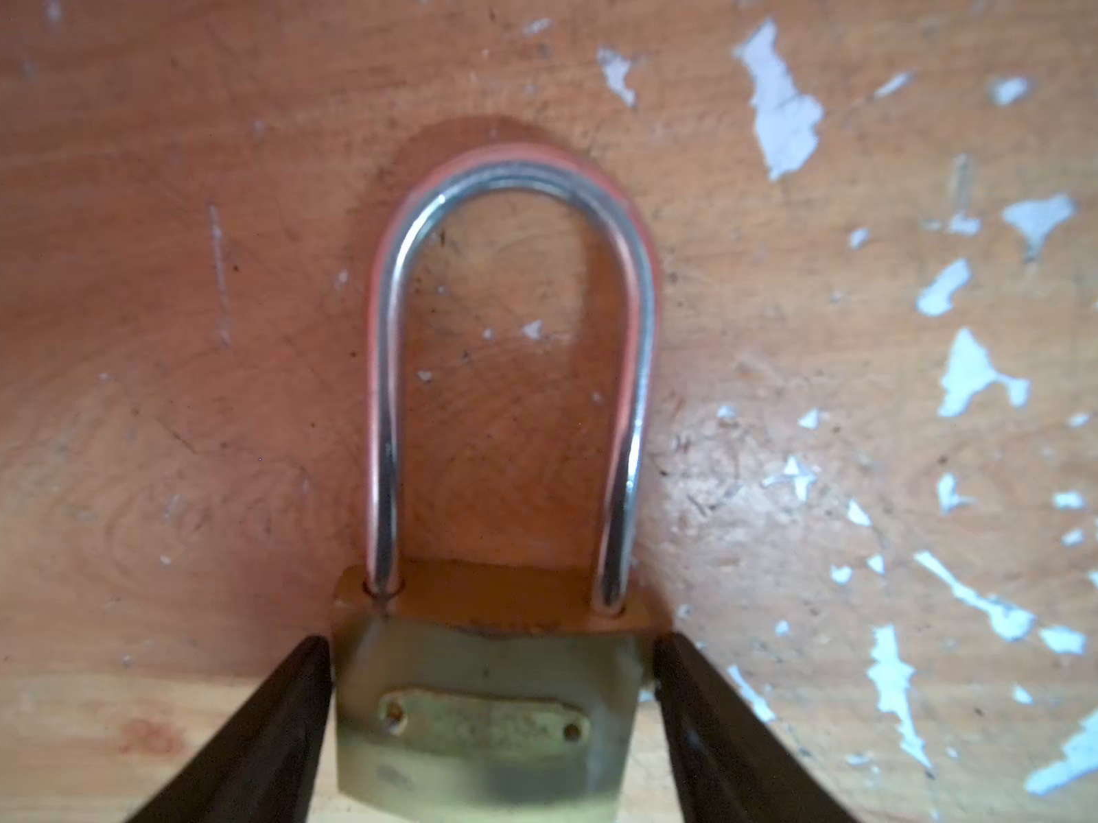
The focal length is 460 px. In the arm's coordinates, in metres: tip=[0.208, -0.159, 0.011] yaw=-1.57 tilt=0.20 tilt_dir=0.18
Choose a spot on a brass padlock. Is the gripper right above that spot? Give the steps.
Brass padlock: pixel (494, 664)
Where the gripper would land: (485, 662)
Gap right in the picture ≈ 0.002 m
Gap up in the picture ≈ 0.012 m
Picture right, in the arm's axes = (cos(yaw), sin(yaw)) = (cos(-1.57), sin(-1.57)) = (0.001, -1.000)
Picture up, in the arm's axes = (-sin(yaw), cos(yaw)) = (1.000, 0.001)
Move = gap right × picture right + gap up × picture up = 0.002 × (0.001, -1.000) + 0.012 × (1.000, 0.001) = (0.012, -0.002) m
Goal = tip + move = (0.208, -0.159) + (0.012, -0.002) = (0.220, -0.161) m
Distance to move = √(0.012² + (-0.002)²) = 0.012 m
Lined up (within 0.02 m)? 0.012 < 0.02, so yes
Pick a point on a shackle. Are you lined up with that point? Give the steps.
Shackle: pixel (508, 167)
Where the gripper would land: (485, 662)
Gap right in the picture ≈ 0.003 m
Gap up in the picture ≈ 0.087 m
Picture right, in the arm's axes = (cos(yaw), sin(yaw)) = (cos(-1.57), sin(-1.57)) = (0.001, -1.000)
Picture up, in the arm's axes = (-sin(yaw), cos(yaw)) = (1.000, 0.001)
Move = gap right × picture right + gap up × picture up = 0.003 × (0.001, -1.000) + 0.087 × (1.000, 0.001) = (0.087, -0.003) m
Goal = tip + move = (0.208, -0.159) + (0.087, -0.003) = (0.295, -0.162) m
Distance to move = √(0.087² + (-0.003)²) = 0.087 m
Lined up (within 0.02 m)? 0.087 ≥ 0.02, so no
